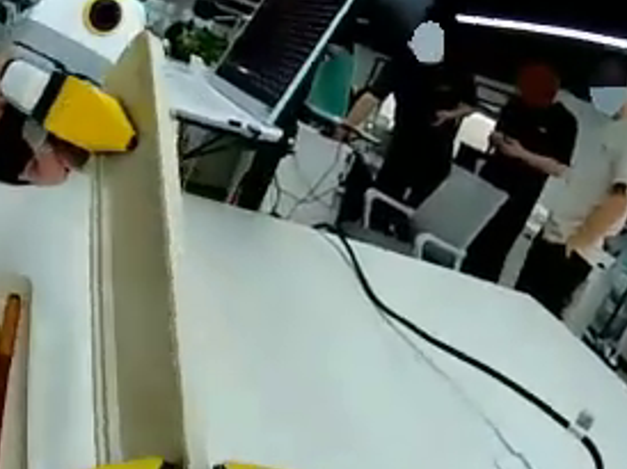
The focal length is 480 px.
(1) Depth to the surface at x=129, y=296, please.
Solution: 15.3cm
(2) Depth to the surface at x=33, y=309, please.
Solution: 27.5cm
(3) Depth to the surface at x=127, y=339, please.
Solution: 14.5cm
(4) Depth to the surface at x=259, y=67, please.
Solution: 70.0cm
(5) Depth to the surface at x=113, y=220, please.
Solution: 17.5cm
